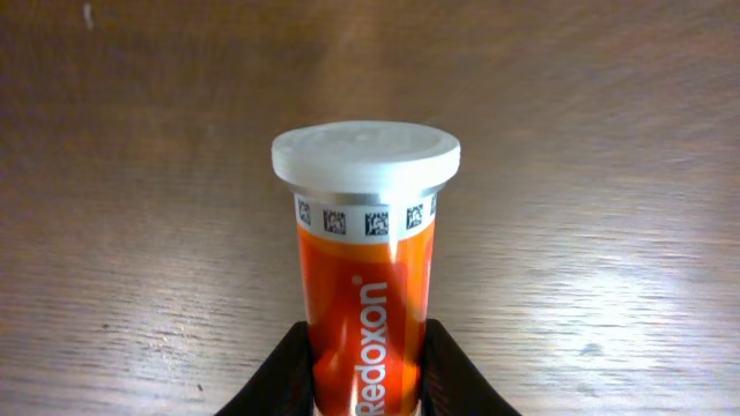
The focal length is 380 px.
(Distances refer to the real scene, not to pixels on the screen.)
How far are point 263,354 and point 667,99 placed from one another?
6.18 inches

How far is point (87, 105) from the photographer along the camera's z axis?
108mm

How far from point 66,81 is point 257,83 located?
0.178 ft

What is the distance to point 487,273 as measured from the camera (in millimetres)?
129

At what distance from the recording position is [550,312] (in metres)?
0.134

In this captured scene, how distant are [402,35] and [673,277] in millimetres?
125

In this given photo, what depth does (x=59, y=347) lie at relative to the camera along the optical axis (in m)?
0.134

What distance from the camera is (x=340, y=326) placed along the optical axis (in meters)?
0.073

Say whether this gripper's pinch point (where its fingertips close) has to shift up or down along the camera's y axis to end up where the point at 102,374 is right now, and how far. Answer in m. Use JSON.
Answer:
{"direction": "down", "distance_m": 0.028}

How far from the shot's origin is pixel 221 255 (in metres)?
0.125

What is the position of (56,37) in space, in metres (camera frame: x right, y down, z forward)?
(-0.087, -0.047, 0.102)

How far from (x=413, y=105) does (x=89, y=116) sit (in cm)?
9.5

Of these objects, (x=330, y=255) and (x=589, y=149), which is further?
(x=589, y=149)

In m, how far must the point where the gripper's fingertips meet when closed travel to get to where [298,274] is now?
0.042

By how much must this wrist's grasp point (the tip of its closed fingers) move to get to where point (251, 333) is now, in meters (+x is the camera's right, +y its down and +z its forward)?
(-0.042, 0.011, 0.039)

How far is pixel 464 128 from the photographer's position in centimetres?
11.3

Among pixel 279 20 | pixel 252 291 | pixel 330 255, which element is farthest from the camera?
pixel 252 291

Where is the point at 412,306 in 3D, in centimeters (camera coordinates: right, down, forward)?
(0.8, 1.9, 7.4)

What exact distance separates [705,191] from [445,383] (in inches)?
4.60

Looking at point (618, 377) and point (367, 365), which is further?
point (618, 377)

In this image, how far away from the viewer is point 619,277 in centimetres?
13.0

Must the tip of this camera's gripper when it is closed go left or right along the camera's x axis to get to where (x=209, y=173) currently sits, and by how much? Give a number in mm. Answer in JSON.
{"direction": "left", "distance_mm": 49}

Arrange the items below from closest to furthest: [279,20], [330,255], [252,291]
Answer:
[330,255] → [279,20] → [252,291]

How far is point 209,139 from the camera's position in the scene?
4.42 inches

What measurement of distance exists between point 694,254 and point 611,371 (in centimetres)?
5.3

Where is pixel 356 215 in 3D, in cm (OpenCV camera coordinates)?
(-0.3, 0.1, 6.4)

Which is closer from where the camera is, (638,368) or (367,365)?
(367,365)
